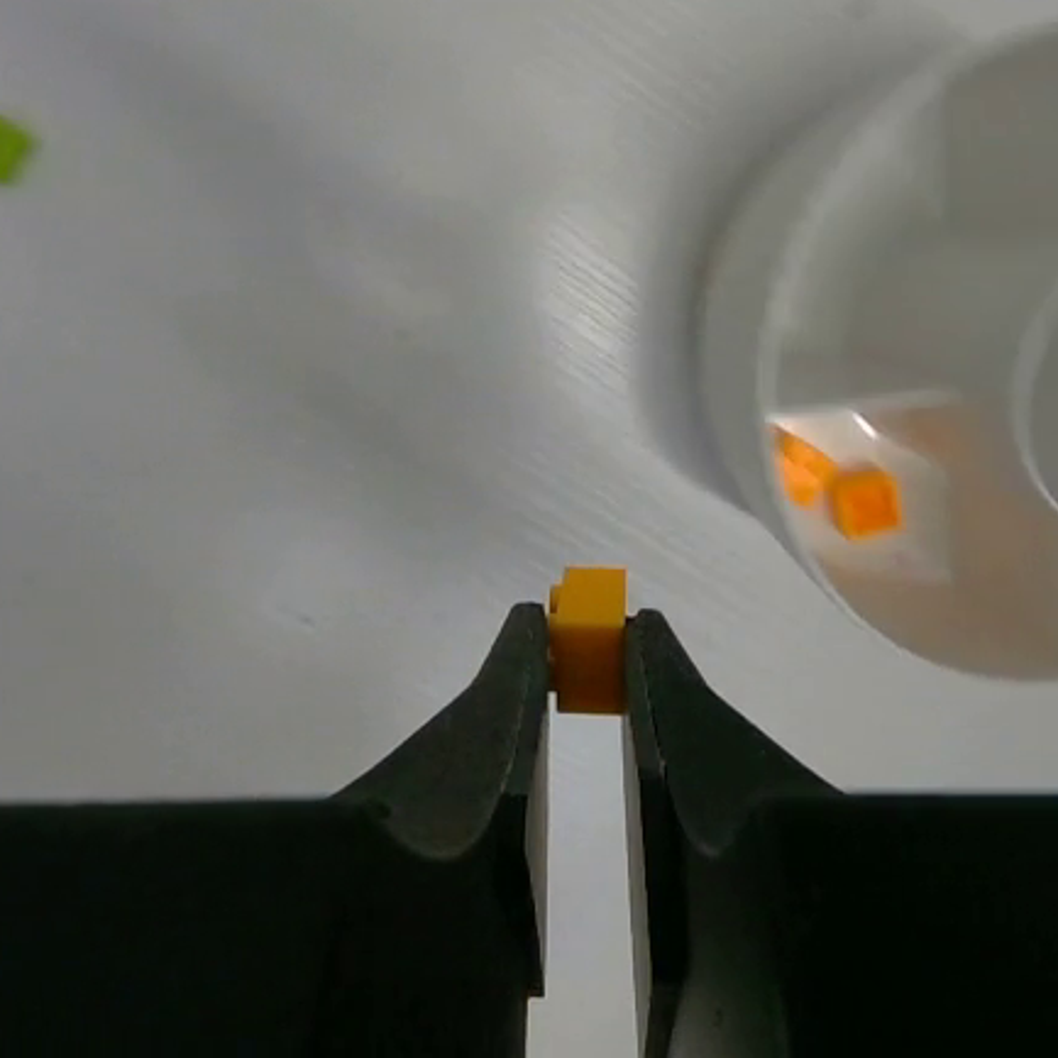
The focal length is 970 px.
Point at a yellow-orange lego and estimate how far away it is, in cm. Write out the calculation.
Pixel: (592, 594)
Endpoints: (587, 568), (587, 712)
Size in pixels = 712 - 568 = 144 px
True size: about 2.2 cm
Distance = focal length * true size / size in pixels = 970 * 2.2 / 144 = 14.8 cm
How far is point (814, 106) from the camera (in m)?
0.277
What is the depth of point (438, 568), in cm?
29.8
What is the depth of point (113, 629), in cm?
29.1
